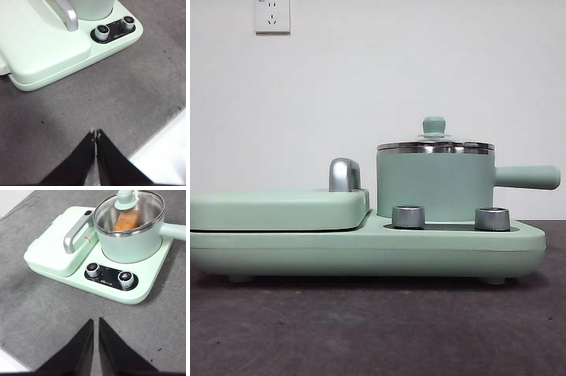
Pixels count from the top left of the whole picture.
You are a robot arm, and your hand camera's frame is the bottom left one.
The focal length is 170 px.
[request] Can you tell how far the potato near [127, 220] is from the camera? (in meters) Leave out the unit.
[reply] 0.376
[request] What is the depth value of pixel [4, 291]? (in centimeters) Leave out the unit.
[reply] 54.9
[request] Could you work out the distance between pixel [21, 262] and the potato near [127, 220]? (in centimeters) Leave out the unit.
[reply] 40.9
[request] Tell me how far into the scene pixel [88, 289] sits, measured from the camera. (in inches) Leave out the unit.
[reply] 16.3
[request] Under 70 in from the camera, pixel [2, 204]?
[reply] Yes
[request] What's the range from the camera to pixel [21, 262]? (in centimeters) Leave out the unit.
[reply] 61.7
